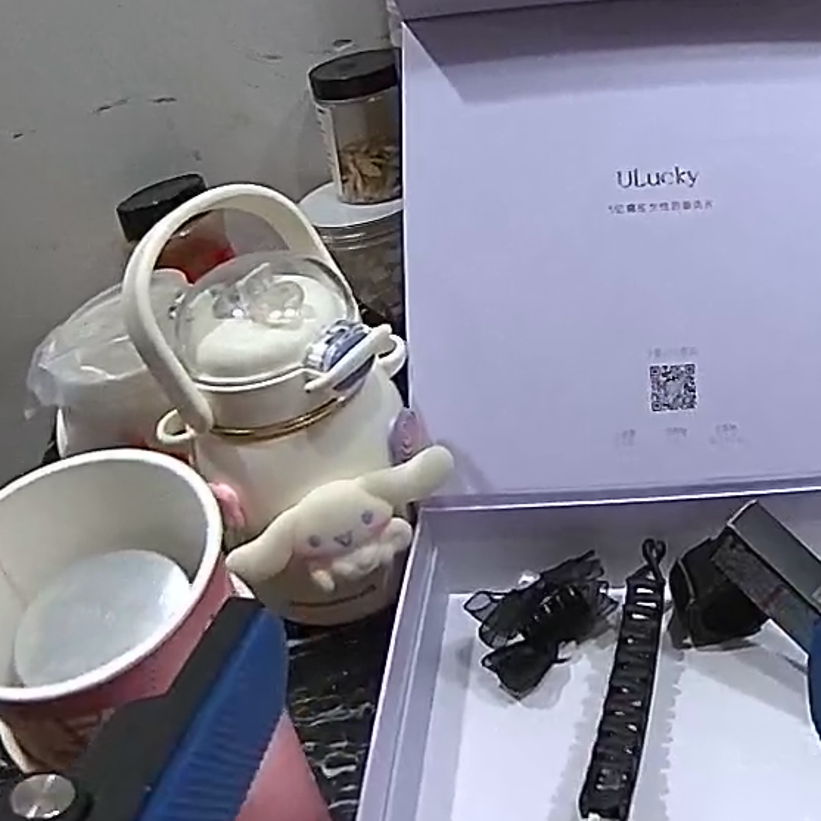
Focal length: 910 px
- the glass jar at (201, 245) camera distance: 0.520m.
